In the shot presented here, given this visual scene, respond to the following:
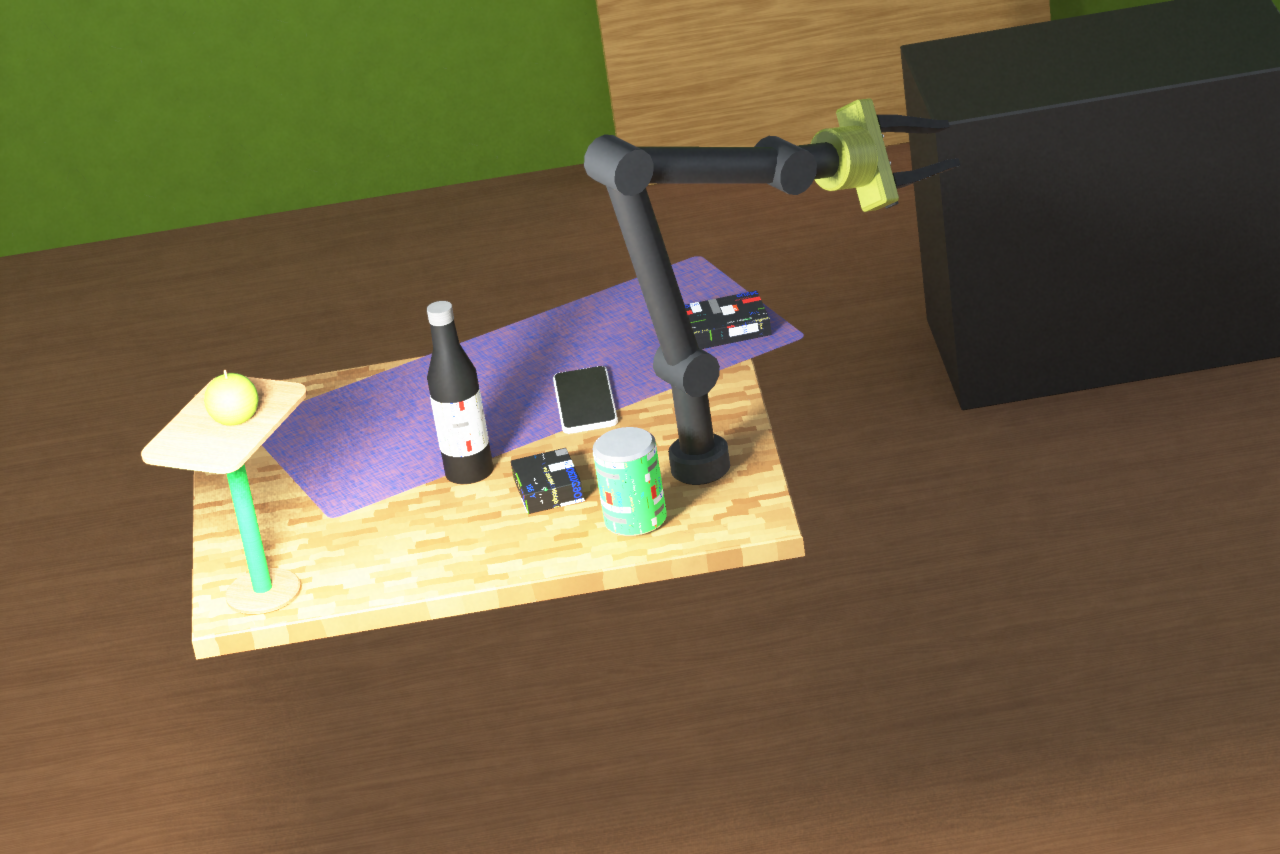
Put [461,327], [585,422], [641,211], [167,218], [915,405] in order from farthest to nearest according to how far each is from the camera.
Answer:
[167,218]
[461,327]
[915,405]
[585,422]
[641,211]

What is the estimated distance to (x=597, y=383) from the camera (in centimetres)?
423.0

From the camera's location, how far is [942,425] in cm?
582.3

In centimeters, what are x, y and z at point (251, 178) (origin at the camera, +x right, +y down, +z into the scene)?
(-78.8, -50.4, 681.6)

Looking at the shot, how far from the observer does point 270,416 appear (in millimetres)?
3801

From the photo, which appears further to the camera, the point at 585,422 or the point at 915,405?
the point at 915,405

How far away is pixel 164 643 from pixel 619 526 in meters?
1.817

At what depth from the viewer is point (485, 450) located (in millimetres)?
4072

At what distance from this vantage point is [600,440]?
3.913 metres

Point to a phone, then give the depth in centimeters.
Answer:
(585,399), 420.0 centimeters

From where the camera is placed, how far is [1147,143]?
18.462ft

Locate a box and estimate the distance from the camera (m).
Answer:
(547,480), 4.010 m

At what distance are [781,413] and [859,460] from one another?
224 millimetres

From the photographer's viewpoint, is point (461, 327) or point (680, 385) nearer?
point (680, 385)

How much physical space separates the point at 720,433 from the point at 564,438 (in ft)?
0.641

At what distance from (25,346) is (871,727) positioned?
7.126 ft

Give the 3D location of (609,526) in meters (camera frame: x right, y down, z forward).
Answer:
(-0.036, 0.117, 3.938)

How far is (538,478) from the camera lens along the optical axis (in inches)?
158.13

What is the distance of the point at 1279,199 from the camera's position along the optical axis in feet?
18.729
